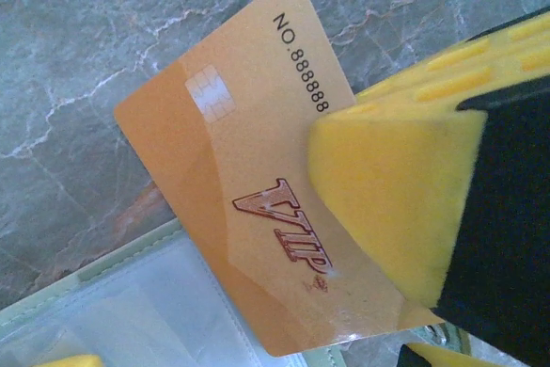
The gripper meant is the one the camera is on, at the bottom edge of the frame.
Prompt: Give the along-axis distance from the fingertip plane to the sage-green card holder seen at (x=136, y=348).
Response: 0.011 meters.

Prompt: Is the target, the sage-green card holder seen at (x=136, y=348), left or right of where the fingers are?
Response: Left.

